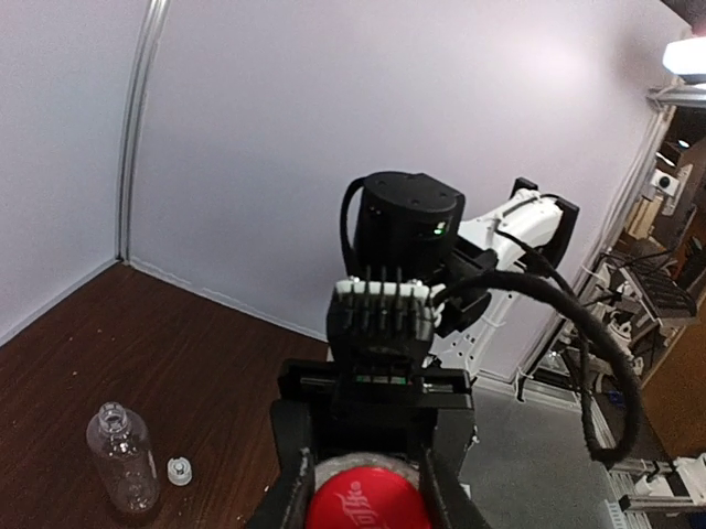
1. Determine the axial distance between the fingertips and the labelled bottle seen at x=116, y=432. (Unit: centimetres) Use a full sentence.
The along-axis distance from the fingertips to the labelled bottle seen at x=116, y=432 works out to 12.8 cm.
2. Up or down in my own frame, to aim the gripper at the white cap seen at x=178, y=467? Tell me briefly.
Move down.
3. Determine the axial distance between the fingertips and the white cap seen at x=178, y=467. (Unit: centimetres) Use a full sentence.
The along-axis distance from the fingertips to the white cap seen at x=178, y=467 works out to 18.9 cm.
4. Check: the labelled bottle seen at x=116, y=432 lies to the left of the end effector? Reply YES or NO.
YES
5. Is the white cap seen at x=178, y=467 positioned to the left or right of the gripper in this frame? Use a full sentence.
To line up with the white cap seen at x=178, y=467, the gripper must shift left.
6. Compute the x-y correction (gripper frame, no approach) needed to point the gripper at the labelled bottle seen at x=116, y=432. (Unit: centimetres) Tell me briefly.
The gripper should go 23.9 cm left and 16.7 cm down.
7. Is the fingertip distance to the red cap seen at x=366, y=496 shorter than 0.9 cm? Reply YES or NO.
NO
